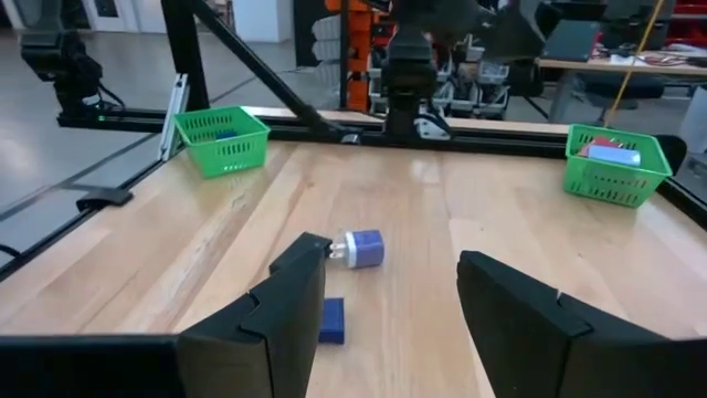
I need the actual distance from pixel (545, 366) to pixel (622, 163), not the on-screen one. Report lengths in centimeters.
~48.3cm
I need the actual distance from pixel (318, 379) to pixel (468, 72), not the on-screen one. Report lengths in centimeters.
~214.8cm
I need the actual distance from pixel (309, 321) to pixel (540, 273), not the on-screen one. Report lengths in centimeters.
~32.9cm
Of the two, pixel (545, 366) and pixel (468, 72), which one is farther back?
pixel (468, 72)
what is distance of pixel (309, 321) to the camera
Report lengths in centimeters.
~8.4cm
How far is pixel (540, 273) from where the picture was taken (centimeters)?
~34.8cm
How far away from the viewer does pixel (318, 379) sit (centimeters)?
~25.0cm
